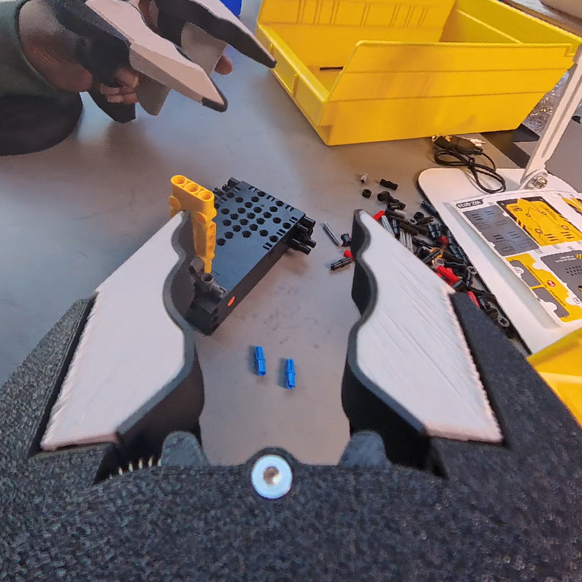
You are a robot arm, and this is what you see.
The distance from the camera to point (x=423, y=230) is 0.287 m.
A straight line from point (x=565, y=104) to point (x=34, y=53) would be 0.395 m long.
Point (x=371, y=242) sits 0.113 m from the camera.
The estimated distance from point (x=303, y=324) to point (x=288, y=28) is 0.393 m.
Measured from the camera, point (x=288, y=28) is 0.405 m away.
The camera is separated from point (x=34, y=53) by 0.232 m.
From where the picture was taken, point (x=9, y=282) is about 0.205 m away.
